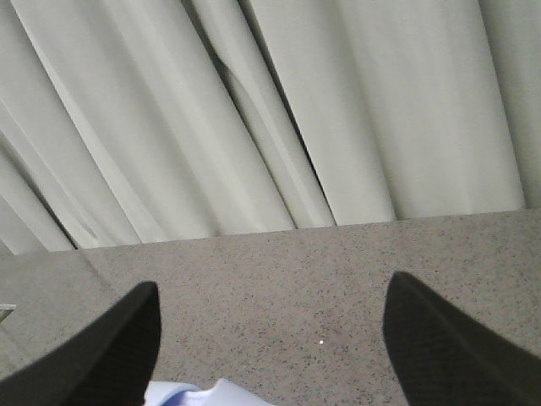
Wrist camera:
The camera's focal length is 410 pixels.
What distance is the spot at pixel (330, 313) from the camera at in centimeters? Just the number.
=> 51.4
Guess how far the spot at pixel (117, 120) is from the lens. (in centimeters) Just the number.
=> 70.4
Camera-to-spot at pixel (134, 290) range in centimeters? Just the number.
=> 10.5
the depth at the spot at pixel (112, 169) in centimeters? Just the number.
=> 77.1
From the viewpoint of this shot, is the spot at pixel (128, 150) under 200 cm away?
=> yes
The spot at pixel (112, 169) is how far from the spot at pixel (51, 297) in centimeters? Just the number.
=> 30.2
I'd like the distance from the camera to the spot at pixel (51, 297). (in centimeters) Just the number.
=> 84.2
